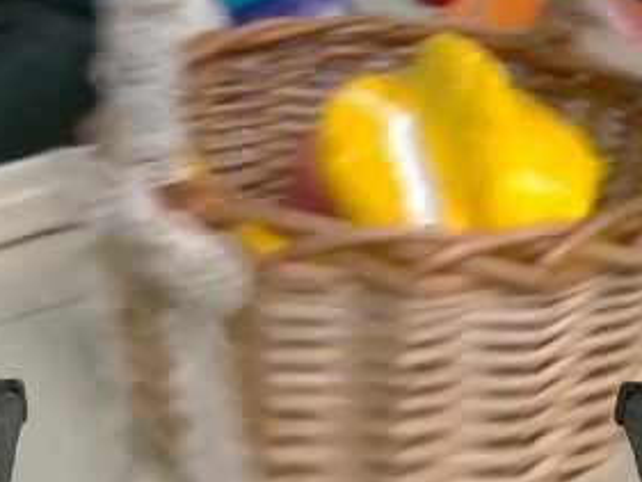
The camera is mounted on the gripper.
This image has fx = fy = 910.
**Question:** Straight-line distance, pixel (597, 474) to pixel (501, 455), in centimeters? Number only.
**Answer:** 4.2

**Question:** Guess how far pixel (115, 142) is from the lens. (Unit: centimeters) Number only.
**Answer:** 21.7

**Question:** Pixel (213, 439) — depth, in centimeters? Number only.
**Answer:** 23.4

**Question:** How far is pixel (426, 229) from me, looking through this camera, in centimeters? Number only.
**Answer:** 21.0

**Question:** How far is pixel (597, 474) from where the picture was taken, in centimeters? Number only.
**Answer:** 26.7

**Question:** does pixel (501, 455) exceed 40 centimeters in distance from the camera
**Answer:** nope

